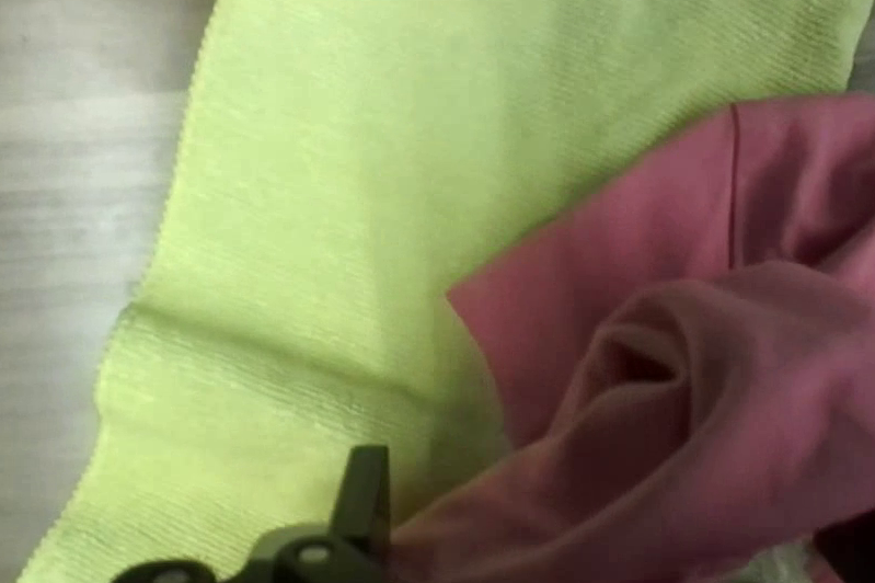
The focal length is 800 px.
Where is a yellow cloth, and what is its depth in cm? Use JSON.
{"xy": [424, 101], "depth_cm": 20.7}
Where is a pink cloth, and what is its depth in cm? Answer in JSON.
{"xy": [764, 331], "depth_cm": 15.2}
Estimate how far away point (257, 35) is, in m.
0.200
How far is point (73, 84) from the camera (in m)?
0.208
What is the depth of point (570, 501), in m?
0.167
